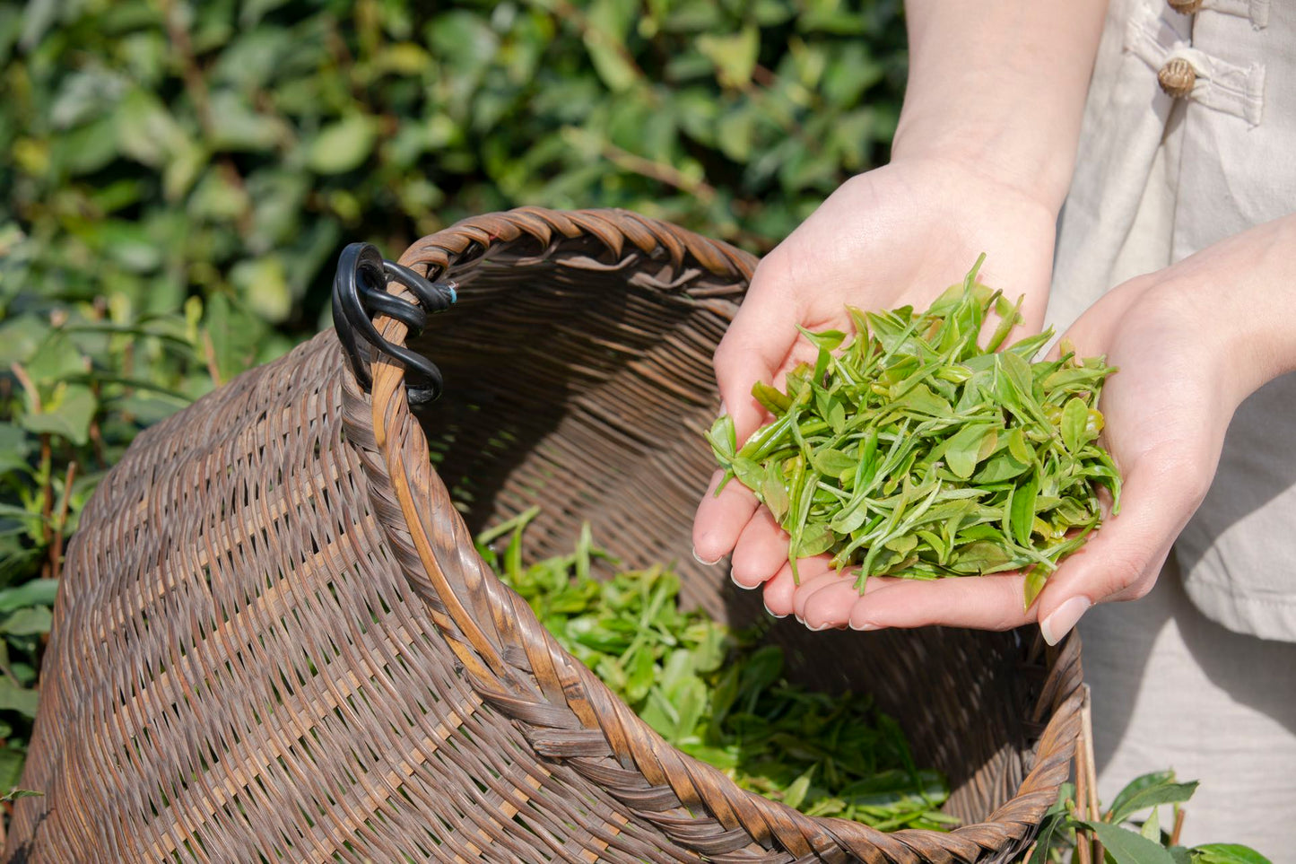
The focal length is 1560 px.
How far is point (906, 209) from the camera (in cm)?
65.3
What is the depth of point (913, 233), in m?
0.658
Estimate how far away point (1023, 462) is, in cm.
58.9
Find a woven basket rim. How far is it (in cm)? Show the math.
Location: (596, 695)
Endpoints: (395, 285), (928, 857)
Span in the image = √((928 - 395)² + (857 - 285)²) = 782 px
Actual span ≈ 26.0 cm
Distance from the camera = focal length · actual span / span in the image = 1560 · 26.0 / 782 = 51.9 cm
